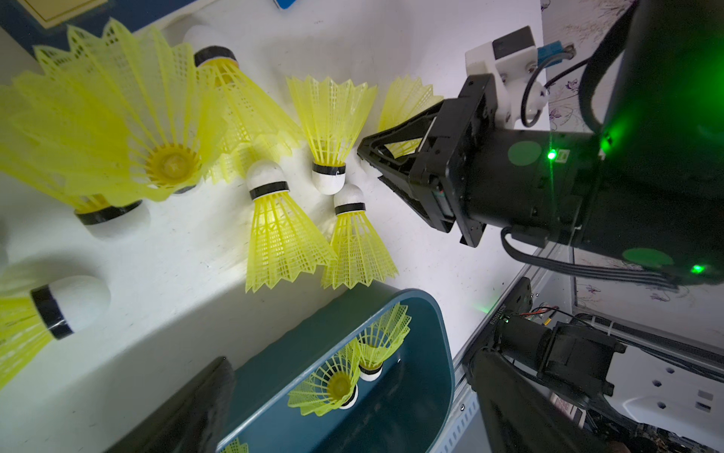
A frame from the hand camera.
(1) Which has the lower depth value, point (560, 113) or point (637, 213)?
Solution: point (637, 213)
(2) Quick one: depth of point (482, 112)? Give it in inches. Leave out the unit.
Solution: 5.8
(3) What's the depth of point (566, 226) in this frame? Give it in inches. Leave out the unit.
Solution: 4.9
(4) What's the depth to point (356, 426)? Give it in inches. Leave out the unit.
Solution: 10.3
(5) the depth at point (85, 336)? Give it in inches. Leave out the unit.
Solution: 5.7
